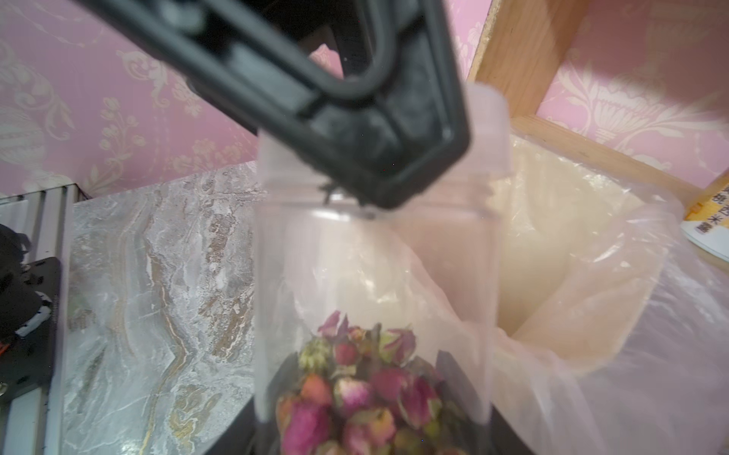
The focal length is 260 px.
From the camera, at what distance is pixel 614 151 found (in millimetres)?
385

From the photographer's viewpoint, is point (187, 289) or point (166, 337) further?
point (187, 289)

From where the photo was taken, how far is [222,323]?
357mm

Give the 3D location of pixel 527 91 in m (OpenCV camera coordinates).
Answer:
(0.269, -0.204, 0.423)

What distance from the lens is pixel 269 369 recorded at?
0.119 m

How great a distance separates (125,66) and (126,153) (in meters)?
0.165

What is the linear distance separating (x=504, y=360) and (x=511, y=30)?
39.1 centimetres

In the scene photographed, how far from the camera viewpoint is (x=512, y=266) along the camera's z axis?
275 millimetres

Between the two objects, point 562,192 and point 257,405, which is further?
point 562,192

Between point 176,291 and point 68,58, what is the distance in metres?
0.425

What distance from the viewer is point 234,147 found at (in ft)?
2.228

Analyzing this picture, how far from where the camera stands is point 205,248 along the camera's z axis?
447 mm

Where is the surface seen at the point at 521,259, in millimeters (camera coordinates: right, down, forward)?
(163, 35, 266)

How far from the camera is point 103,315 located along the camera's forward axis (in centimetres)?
34.8

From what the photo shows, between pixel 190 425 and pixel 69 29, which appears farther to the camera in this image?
pixel 69 29

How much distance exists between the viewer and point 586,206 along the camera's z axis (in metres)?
0.214

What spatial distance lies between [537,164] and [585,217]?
58 mm
